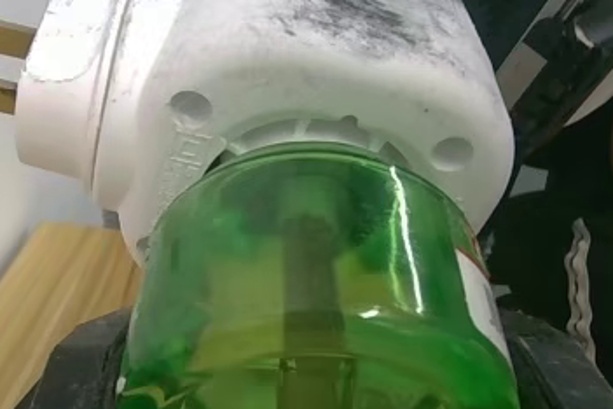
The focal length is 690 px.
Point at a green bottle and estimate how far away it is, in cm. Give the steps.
Pixel: (316, 383)
Edge pixels: (130, 336), (502, 336)
Size in pixels = 502 − 130 = 372 px
True size ≈ 3.7 cm
Distance from the camera = focal length × true size ÷ size in pixels = 690 × 3.7 ÷ 372 = 6.9 cm
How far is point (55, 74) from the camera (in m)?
0.096
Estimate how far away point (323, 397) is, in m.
0.066
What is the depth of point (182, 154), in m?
0.088
